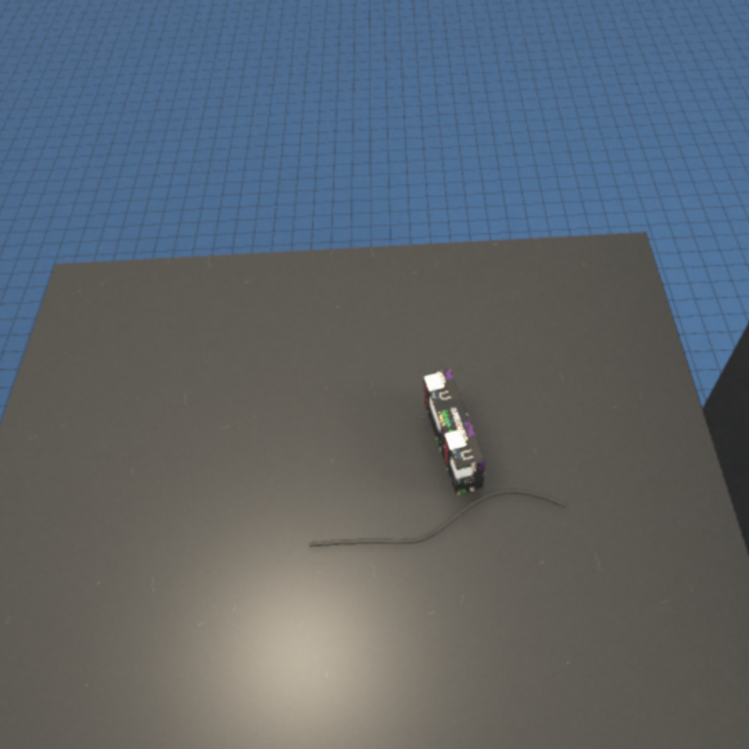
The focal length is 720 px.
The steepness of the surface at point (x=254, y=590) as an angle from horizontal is 0 deg.
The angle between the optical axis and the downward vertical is 36 deg.
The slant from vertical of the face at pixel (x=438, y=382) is 90 deg.
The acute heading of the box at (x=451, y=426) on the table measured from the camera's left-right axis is 76 deg.
